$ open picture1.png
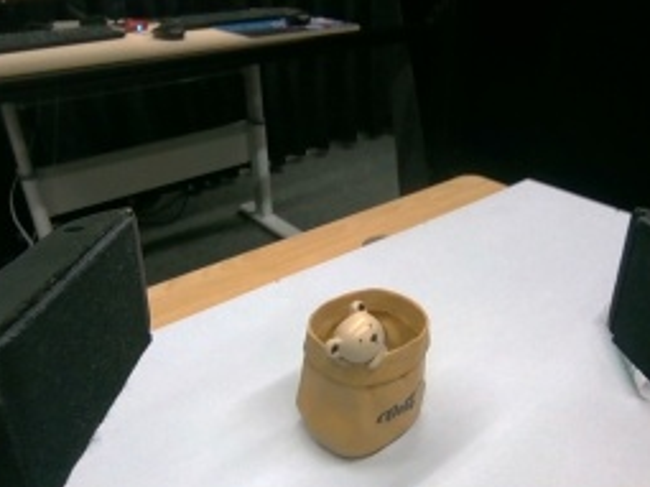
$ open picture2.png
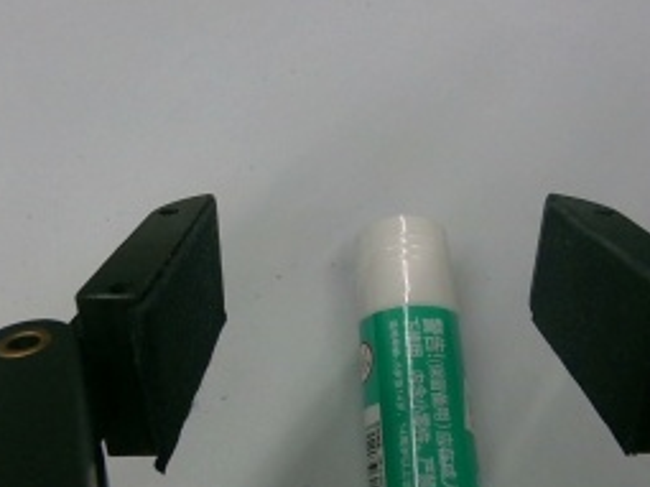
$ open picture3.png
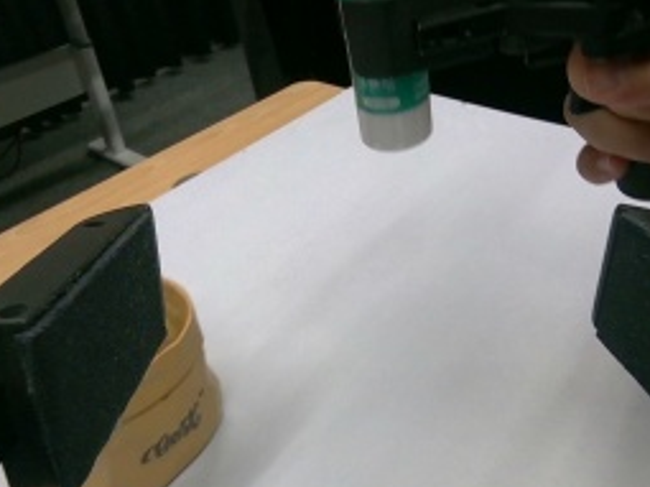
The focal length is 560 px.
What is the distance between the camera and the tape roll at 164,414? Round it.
0.24 m
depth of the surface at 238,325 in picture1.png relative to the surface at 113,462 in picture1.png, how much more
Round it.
0.13 m
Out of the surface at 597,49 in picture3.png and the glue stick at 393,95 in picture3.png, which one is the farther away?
The glue stick at 393,95 in picture3.png
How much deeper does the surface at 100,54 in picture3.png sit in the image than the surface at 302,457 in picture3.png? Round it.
2.00 m
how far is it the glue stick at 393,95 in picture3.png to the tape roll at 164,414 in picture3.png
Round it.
0.16 m
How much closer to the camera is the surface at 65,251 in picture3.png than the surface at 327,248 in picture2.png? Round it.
0.08 m
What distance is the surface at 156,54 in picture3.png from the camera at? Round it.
2.47 m
